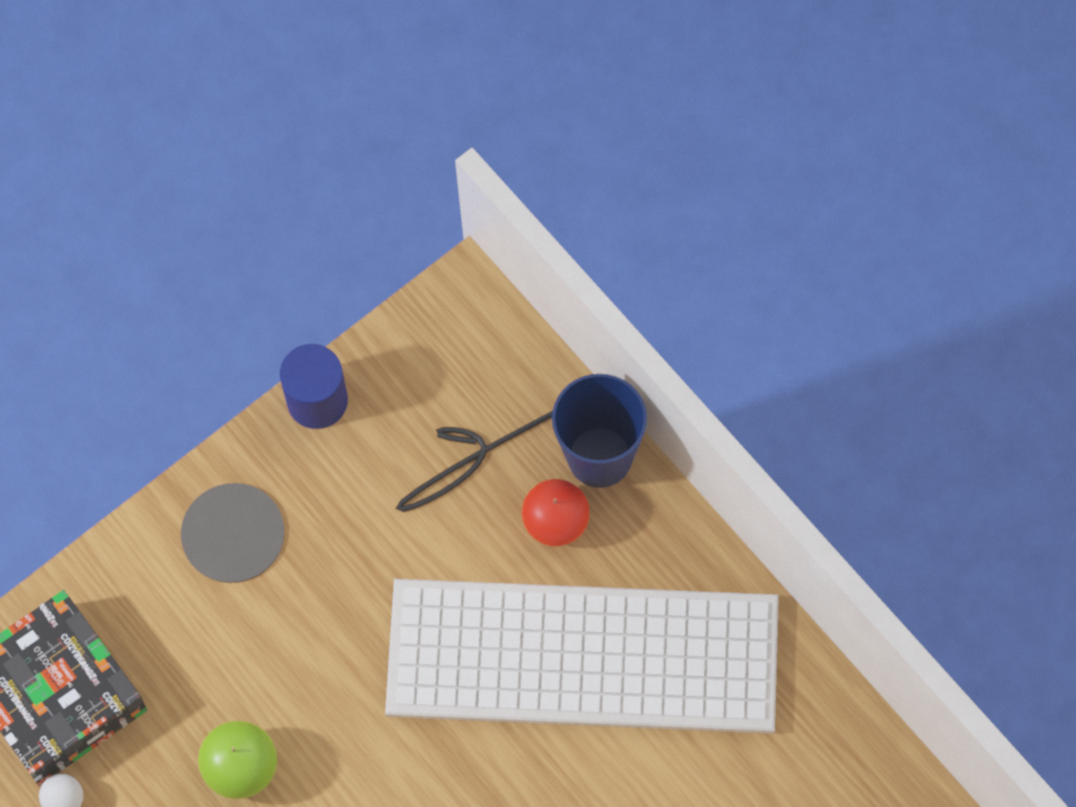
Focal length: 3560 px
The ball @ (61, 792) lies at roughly 3.23 m from the camera.
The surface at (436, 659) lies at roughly 3.29 m from the camera.
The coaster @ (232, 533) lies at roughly 3.35 m from the camera.
